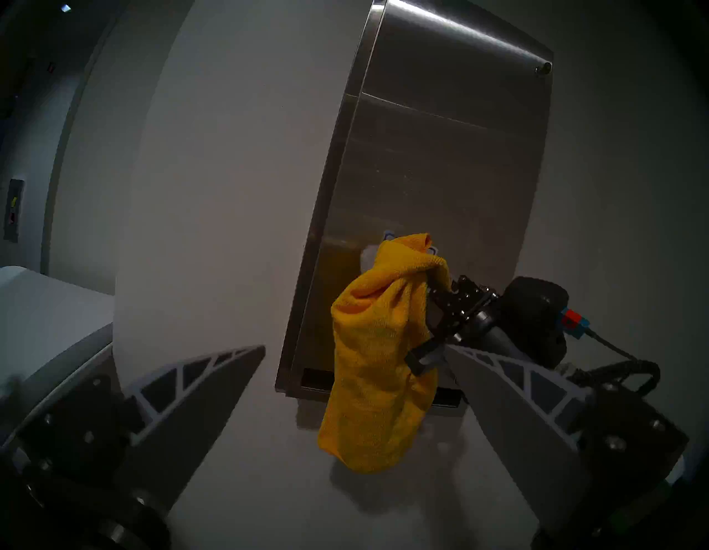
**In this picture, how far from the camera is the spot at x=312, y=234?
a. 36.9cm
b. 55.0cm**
a

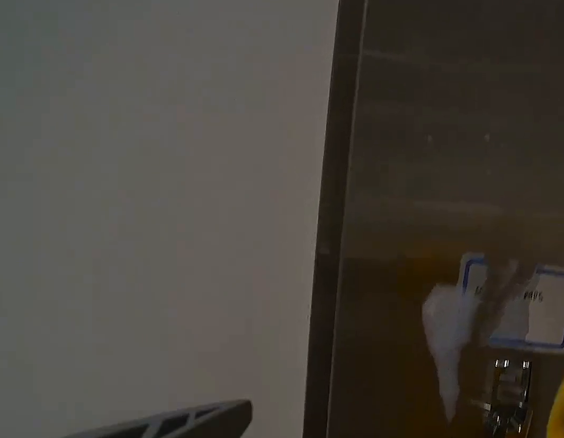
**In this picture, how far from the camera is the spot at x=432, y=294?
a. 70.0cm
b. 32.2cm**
b

